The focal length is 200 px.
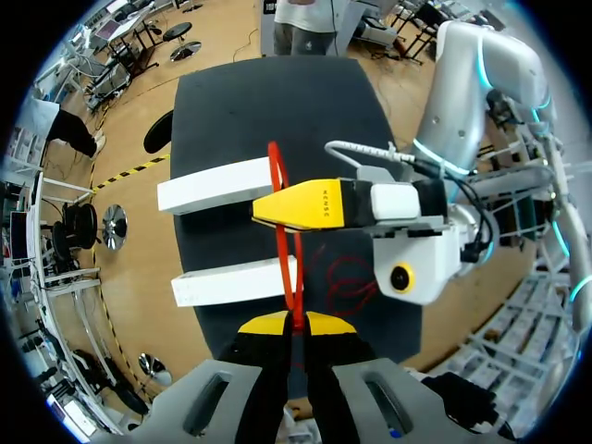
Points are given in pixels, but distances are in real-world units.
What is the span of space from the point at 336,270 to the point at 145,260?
1416 millimetres

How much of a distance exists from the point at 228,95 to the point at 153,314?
1.572 meters

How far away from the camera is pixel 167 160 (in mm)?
1176

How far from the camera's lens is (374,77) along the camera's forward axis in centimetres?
149.8

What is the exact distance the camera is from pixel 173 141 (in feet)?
1.475

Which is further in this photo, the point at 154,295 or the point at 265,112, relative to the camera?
the point at 154,295

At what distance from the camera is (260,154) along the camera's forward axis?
48.6 centimetres

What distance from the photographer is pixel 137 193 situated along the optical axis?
1.127m

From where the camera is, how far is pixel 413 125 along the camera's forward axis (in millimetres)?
1510

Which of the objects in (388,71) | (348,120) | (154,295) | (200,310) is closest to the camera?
(200,310)

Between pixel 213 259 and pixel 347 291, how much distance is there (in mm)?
365

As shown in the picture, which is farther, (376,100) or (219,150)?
(376,100)

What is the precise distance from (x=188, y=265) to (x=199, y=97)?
519mm

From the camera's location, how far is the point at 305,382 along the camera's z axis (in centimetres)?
48.0

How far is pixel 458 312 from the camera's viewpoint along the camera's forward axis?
4.869ft

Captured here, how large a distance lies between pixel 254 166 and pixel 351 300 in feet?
1.379

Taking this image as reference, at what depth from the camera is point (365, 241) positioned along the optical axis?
51.8 centimetres

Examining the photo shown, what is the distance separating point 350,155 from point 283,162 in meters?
0.190

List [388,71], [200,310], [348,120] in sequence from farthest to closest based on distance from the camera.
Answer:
[388,71]
[348,120]
[200,310]

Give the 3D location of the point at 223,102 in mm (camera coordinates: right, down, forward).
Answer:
(-235, -386, 473)

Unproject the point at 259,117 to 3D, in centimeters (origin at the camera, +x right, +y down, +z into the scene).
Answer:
(-11.8, -32.0, 48.7)

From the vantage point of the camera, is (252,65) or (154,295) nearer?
(252,65)

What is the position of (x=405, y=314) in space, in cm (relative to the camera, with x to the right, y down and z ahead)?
(34.0, 27.6, 52.8)
